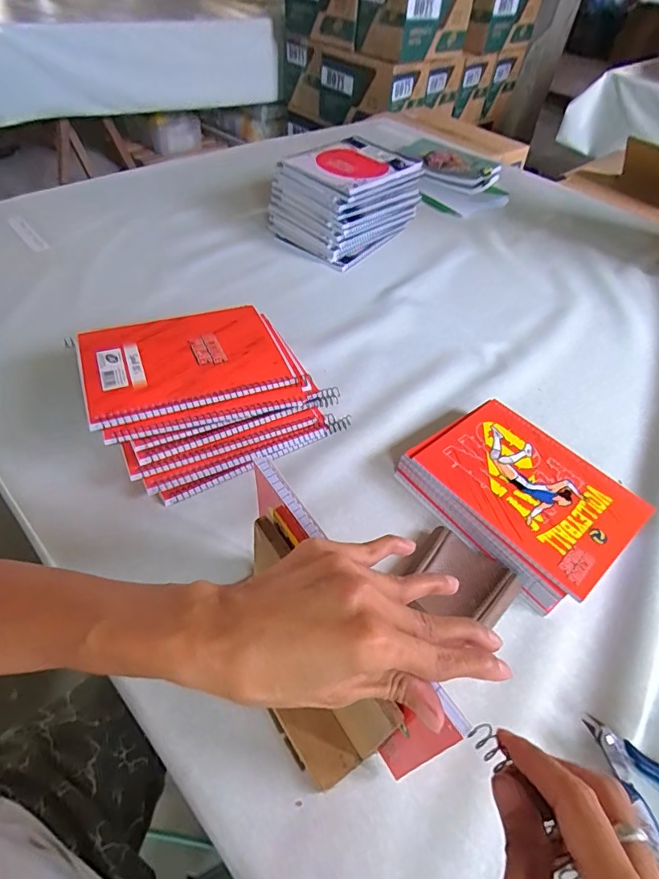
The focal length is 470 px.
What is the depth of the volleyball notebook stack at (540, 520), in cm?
49.1
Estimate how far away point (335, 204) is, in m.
0.765
